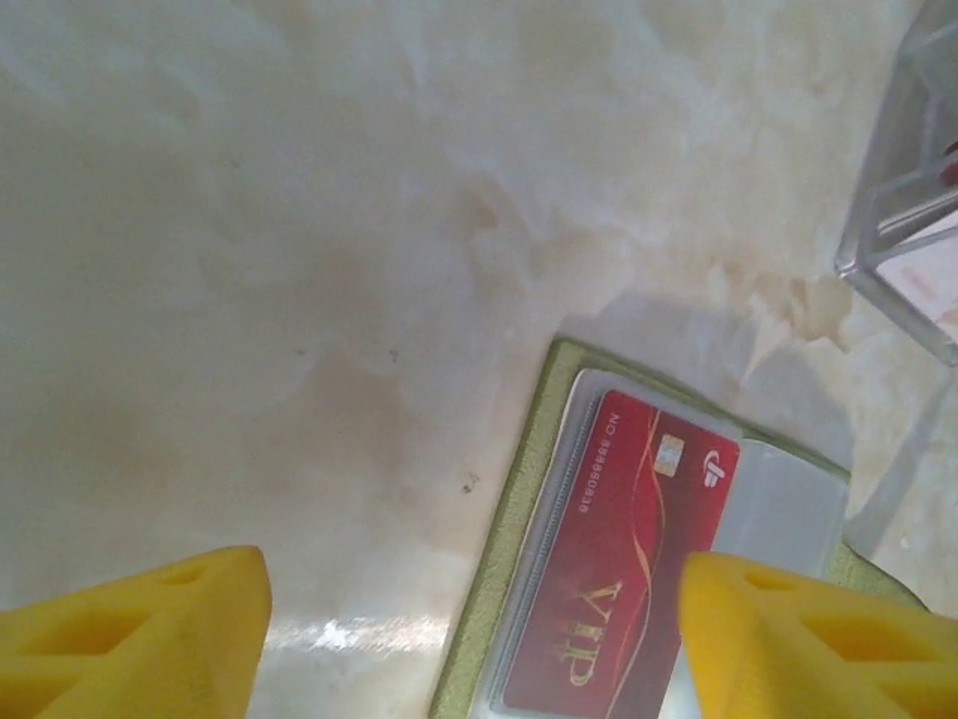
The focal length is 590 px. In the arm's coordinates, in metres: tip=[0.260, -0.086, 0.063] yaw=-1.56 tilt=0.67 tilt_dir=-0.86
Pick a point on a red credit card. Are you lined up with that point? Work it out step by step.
Red credit card: at (596, 650)
Spot straight below the gripper: (365, 505)
Gap right in the picture ≈ 0.063 m
Gap up in the picture ≈ -0.048 m
Picture right, in the arm's axes = (cos(yaw), sin(yaw)) = (cos(-1.56), sin(-1.56)) = (0.011, -1.000)
Picture up, in the arm's axes = (-sin(yaw), cos(yaw)) = (1.000, 0.011)
Move = gap right · picture right + gap up · picture up = 0.063 · (0.011, -1.000) + (-0.048) · (1.000, 0.011) = (-0.047, -0.064) m
Goal = tip + move = (0.260, -0.086) + (-0.047, -0.064) = (0.213, -0.150) m
Distance to move = √((-0.047)² + (-0.064)²) = 0.079 m
Lined up (within 0.02 m)? 0.079 ≥ 0.02, so no
